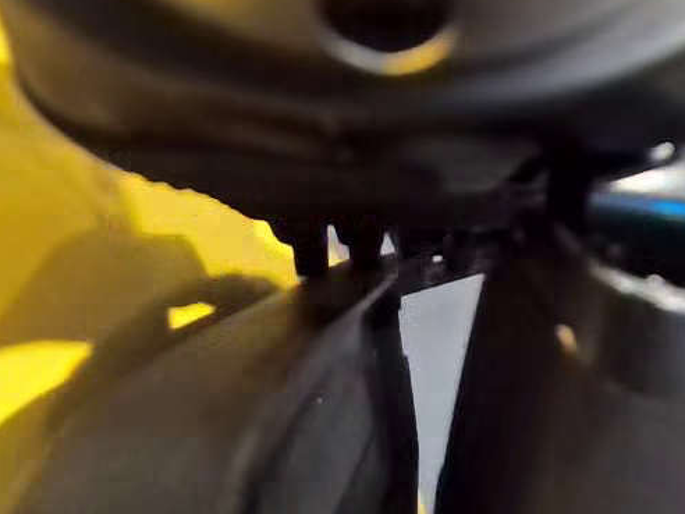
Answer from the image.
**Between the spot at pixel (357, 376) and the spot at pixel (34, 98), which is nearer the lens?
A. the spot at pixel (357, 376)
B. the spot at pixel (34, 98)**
B.

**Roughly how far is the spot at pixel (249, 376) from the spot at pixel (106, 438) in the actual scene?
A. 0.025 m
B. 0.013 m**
A.

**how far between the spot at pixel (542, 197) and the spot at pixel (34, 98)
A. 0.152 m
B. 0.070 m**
B.

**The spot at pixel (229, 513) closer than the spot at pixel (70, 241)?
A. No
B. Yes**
B.

